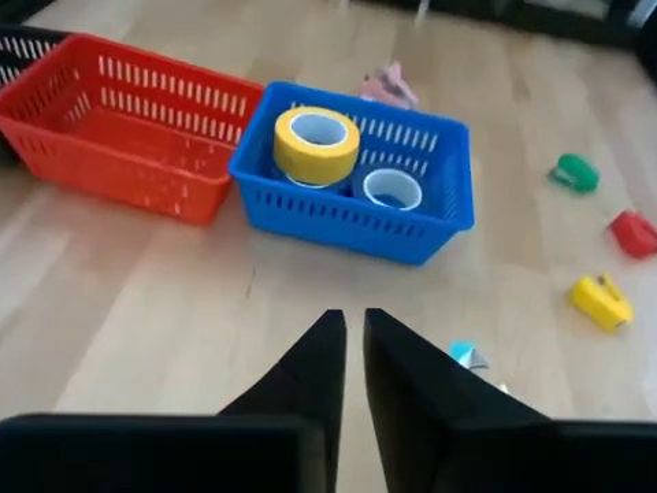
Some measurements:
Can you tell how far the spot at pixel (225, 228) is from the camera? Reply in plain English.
Roughly 31.3 cm.
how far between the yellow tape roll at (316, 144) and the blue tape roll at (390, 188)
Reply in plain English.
Somewhere around 6.5 cm.
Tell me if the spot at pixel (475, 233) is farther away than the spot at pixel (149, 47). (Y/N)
N.
